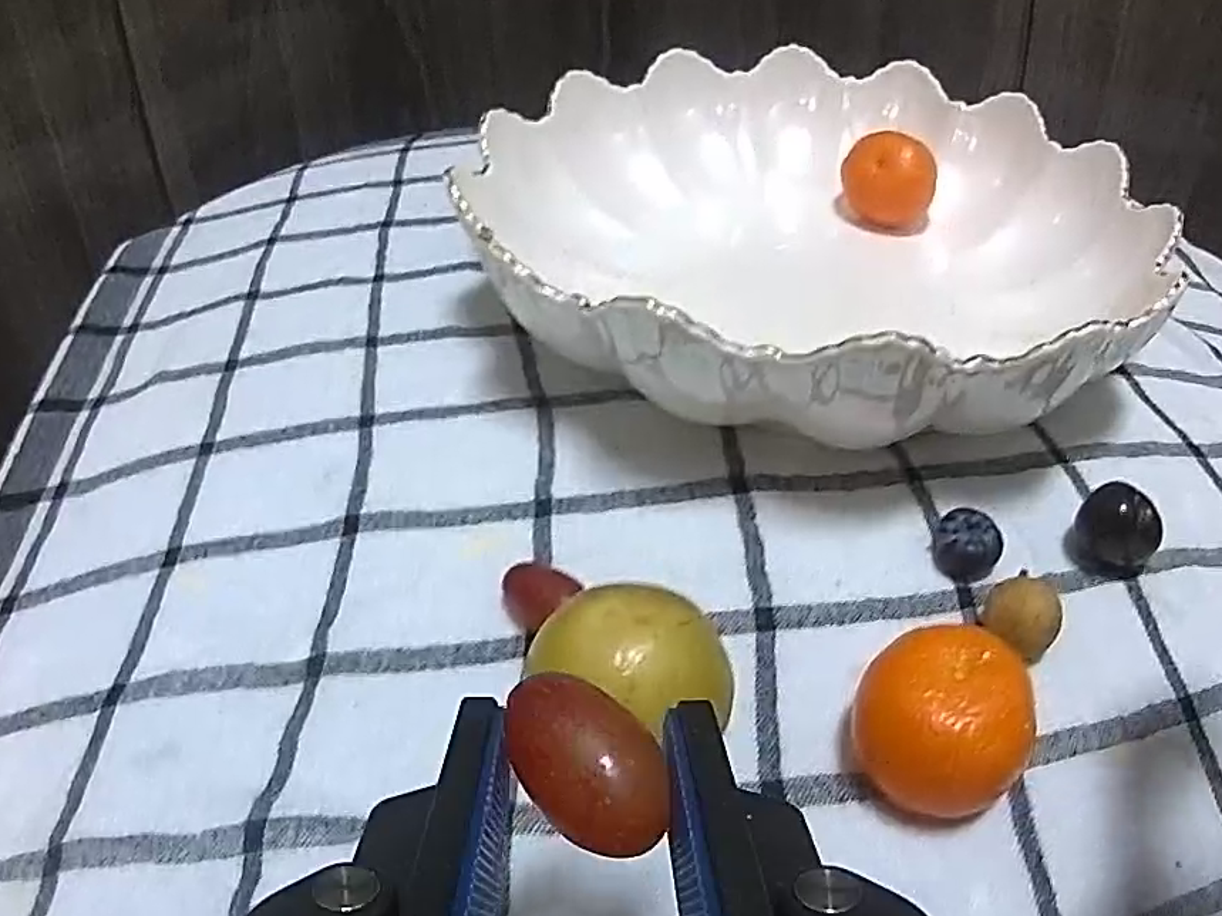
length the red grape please about 2.8 cm
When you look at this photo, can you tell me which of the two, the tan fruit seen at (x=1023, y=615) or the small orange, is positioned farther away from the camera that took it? the small orange
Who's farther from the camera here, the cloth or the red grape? the cloth
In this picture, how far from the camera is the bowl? about 22.7 cm
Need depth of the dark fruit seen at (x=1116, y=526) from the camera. about 22.5 cm
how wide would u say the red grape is about 1.7 cm
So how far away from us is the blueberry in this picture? about 23.5 cm
